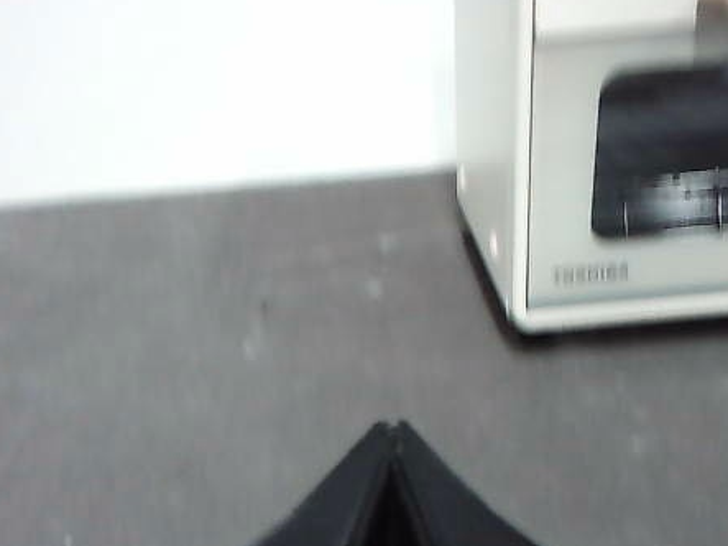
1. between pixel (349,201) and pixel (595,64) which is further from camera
pixel (349,201)
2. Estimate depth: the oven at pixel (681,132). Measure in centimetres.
about 36.9 cm
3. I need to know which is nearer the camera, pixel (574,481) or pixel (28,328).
pixel (574,481)
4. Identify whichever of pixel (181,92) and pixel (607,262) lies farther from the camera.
pixel (181,92)
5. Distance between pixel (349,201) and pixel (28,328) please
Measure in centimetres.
about 29.2 cm
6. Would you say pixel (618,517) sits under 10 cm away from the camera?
no
